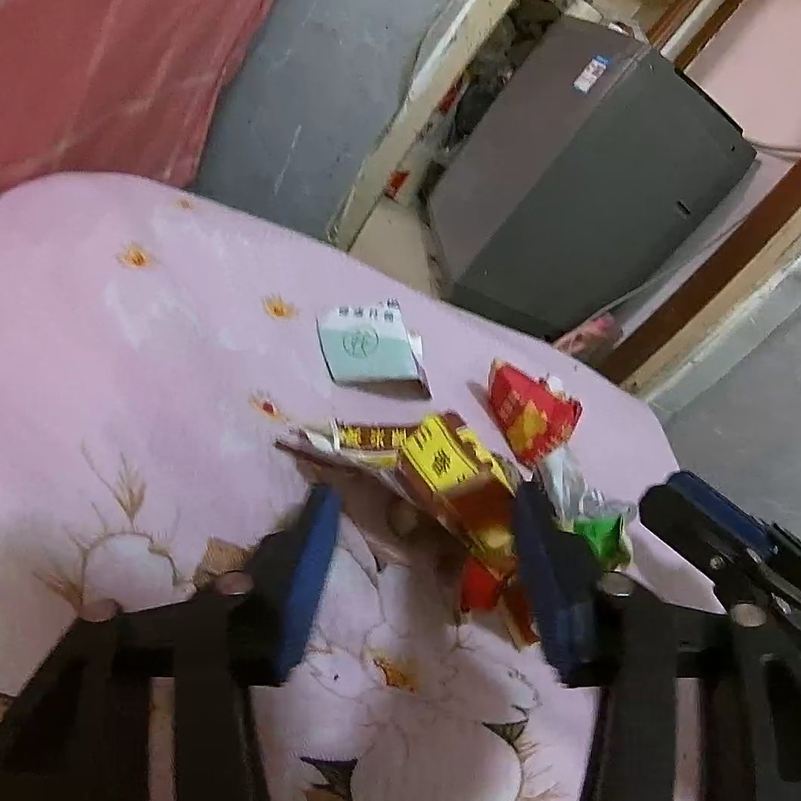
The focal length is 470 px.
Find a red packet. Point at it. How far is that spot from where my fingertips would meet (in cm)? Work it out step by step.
Where the fingertips would meet: pixel (420, 497), depth ≈ 13.1 cm
Red packet: pixel (538, 420), depth ≈ 20.5 cm
Ahead = object depth - fingertip depth = 20.5 - 13.1 = 7.4 cm
Right of the fingertips ≈ 5.3 cm
Down from the fingertips ≈ -1.5 cm
Total distance = √(ahead² + right² + down²) = √(7.4² + 5.3² + (-1.5)²) = 9.2 cm
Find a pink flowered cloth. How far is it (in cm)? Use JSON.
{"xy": [48, 416], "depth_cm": 10.1}
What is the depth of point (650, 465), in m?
0.273
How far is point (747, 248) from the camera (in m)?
0.755
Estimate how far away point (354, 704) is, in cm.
10.1
